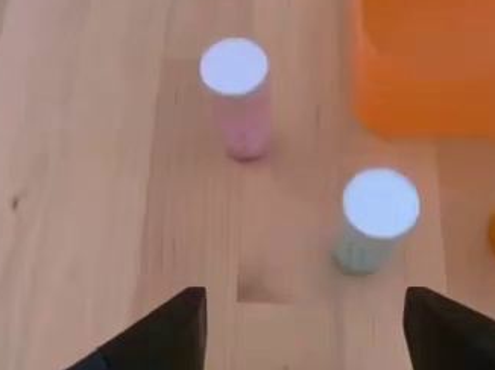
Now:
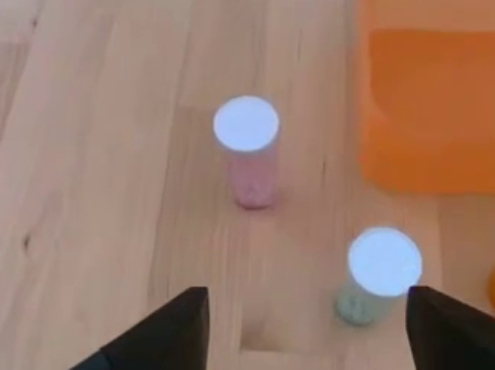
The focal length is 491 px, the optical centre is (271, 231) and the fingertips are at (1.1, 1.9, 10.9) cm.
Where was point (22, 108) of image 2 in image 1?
[3, 65]
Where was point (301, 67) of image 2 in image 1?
[291, 7]
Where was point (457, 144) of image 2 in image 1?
[455, 78]
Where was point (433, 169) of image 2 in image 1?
[430, 106]
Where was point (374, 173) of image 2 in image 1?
[369, 114]
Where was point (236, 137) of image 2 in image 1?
[224, 81]
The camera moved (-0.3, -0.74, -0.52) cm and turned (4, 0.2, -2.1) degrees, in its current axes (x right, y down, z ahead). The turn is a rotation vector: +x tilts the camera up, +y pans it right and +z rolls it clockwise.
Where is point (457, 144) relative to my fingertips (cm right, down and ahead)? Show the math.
Same point in image 1: (455, 78)
Lens distortion: small
Without the rotation = (455, 78) rotated by (-4, -0.2, 2.1) degrees = (454, 122)
Parallax in y = 122 - 144 = -22 px
Pixels from centre = 122 - 231 = -109 px
Depth = (focal length · move down - pixels from centre · move ahead) / parallax = (491 · (-0.74) - (-109) · (-0.52)) / (-22) = (-363.34 - 56.68) / (-22) = -420.02 / (-22) = 19.1 cm
Right of the camera = (x - centre x) · depth / focal length = (457 - 271) · 19.1 / 491 = 7.2 cm
Down from the camera = (y - centre y) · depth / focal length = (144 - 231) · 19.1 / 491 = -3.4 cm
From the fingertips = (right, down, depth) - fingertips = (7.2, -3.4, 19.1) - (1.1, 1.9, 10.9) = (6.1, -5.3, 8.2) cm
Between the fingers? no
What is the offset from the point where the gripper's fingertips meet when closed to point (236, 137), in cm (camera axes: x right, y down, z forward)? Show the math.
Same point in image 1: (224, 81)
Lens distortion: small
Without the rotation = (224, 81) rotated by (-4, -0.2, 2.1) degrees = (228, 116)
Parallax in y = 116 - 137 = -21 px
Pixels from centre = 116 - 231 = -115 px
Depth = (focal length · move down - pixels from centre · move ahead) / parallax = (491 · (-0.74) - (-115) · (-0.52)) / (-21) = (-363.34 - 59.8) / (-21) = -423.14 / (-21) = 20.1 cm
Right of the camera = (x - centre x) · depth / focal length = (236 - 271) · 20.1 / 491 = -1.4 cm
Down from the camera = (y - centre y) · depth / focal length = (137 - 231) · 20.1 / 491 = -3.8 cm
From the fingertips = (right, down, depth) - fingertips = (-1.4, -3.8, 20.1) - (1.1, 1.9, 10.9) = (-2.5, -5.7, 9.2) cm
Between the fingers? no
